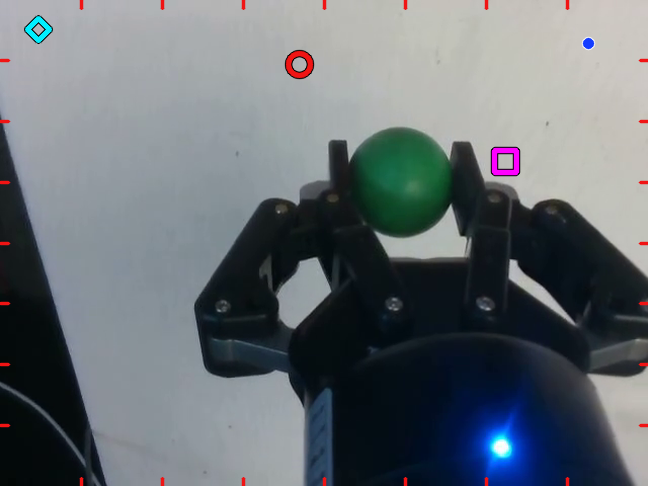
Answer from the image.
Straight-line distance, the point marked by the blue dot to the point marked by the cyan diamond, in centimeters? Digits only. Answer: 38.9
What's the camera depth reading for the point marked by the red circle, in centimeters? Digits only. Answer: 44.9
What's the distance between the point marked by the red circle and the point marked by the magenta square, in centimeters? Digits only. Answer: 17.7
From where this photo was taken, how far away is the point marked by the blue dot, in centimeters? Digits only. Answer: 43.2
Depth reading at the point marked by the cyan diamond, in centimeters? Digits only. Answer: 44.4
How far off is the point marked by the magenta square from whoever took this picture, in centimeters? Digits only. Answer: 48.4
